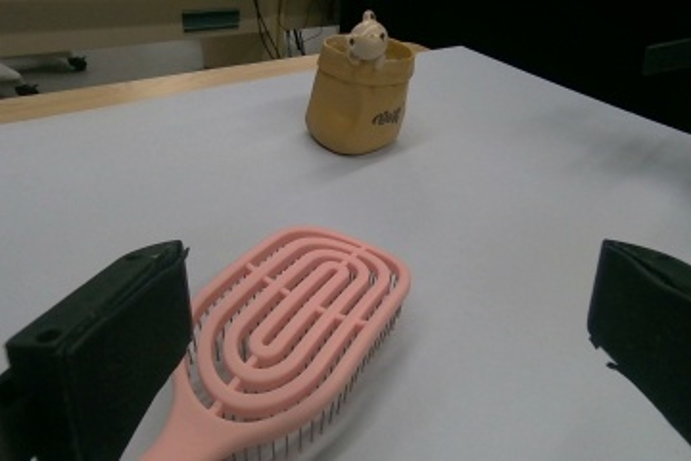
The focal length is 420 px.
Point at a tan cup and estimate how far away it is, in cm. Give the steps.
Position in the image: (356, 110)
Edges: (313, 85), (404, 103)
Apparent span = sqrt((404 - 313)**2 + (103 - 85)**2) = 93 px
Actual span ~ 7.5 cm
Depth = focal length * actual span / apparent span = 420 * 7.5 / 93 = 33.9 cm
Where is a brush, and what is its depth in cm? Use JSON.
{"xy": [296, 312], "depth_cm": 18.0}
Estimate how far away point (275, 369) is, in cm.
15.3
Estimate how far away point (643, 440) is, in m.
0.185
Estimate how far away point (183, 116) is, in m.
0.361
